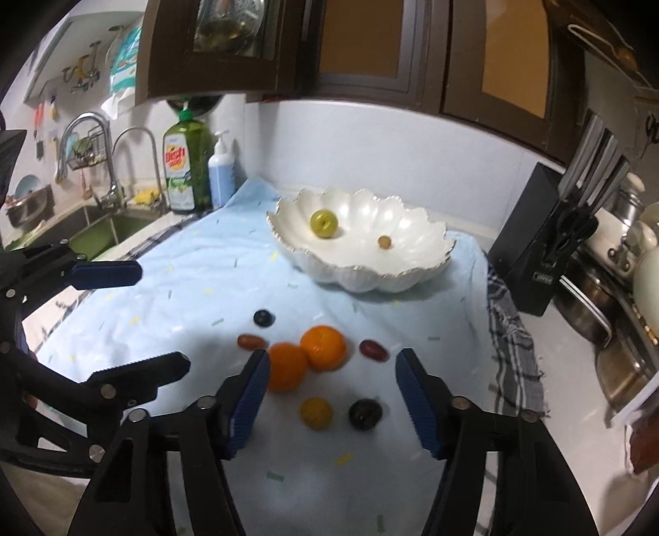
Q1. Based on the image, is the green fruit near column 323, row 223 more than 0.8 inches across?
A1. Yes

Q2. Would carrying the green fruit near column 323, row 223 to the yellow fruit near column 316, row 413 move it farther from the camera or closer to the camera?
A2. Closer

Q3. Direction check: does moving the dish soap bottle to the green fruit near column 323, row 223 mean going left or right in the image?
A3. Right

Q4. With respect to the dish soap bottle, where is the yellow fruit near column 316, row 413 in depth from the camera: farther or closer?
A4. Closer

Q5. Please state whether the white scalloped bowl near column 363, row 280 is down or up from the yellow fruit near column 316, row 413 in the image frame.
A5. Up

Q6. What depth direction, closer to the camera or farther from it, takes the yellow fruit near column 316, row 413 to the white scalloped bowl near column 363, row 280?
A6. Farther

